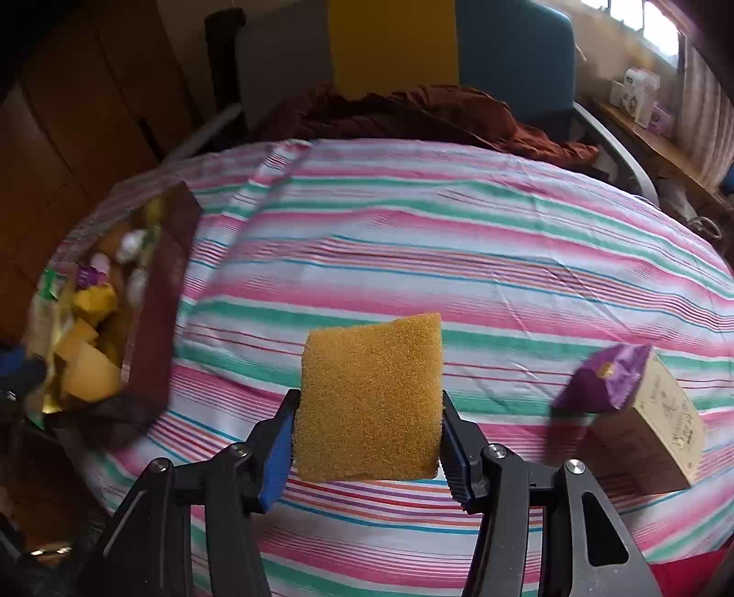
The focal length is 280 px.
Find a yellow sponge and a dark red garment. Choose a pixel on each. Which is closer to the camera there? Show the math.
Yellow sponge: at (368, 417), depth ≈ 9.6 cm
Dark red garment: at (436, 113), depth ≈ 37.3 cm
Comparison: 9.6 < 37.3
Closer to the camera: yellow sponge
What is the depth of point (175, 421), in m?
0.173
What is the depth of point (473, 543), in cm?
11.9
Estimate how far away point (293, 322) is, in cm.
20.7
